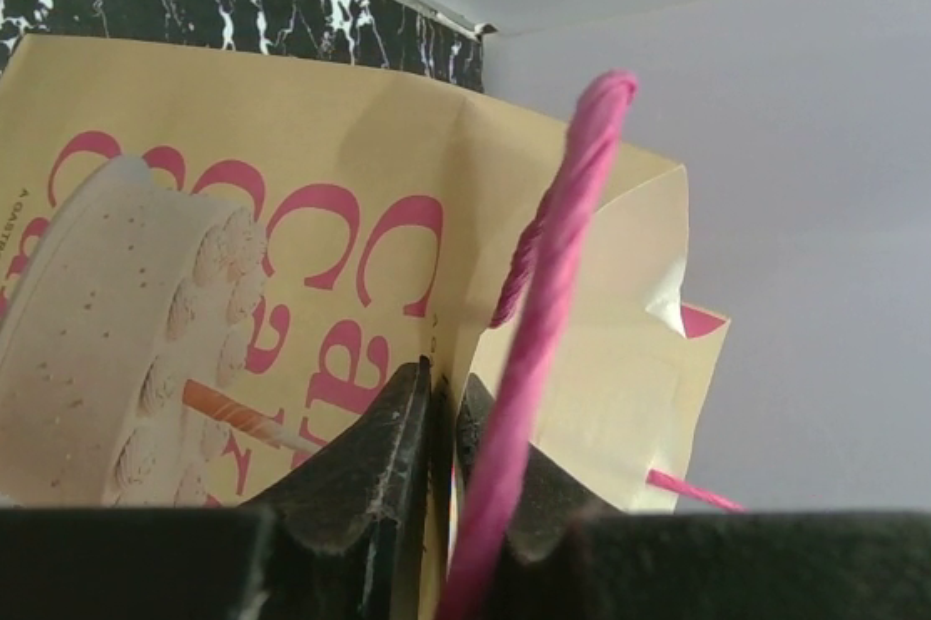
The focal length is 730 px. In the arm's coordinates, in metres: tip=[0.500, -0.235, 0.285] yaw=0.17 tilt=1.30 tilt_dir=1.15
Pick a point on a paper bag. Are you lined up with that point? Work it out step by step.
Paper bag: at (223, 223)
Spot straight below the gripper: (244, 371)
Offset right in the picture ≈ 0.006 m (measured parallel to the ground, though from here the point appears left of the landing spot)
Offset up in the picture ≈ 0.037 m
Picture right, in the arm's axes = (cos(yaw), sin(yaw)) = (cos(0.17), sin(0.17)) = (0.986, 0.169)
Picture up, in the arm's axes = (-sin(yaw), cos(yaw)) = (-0.169, 0.986)
Move = offset right × picture right + offset up × picture up = 0.006 × (0.986, 0.169) + 0.037 × (-0.169, 0.986) = (0.000, 0.037) m
Target = tip + move = (0.500, -0.235) + (0.000, 0.037) = (0.500, -0.198) m
Distance to move = √(0.000² + 0.037²) = 0.037 m
Lined up (within 0.02 m)? 0.037 ≥ 0.02, so no
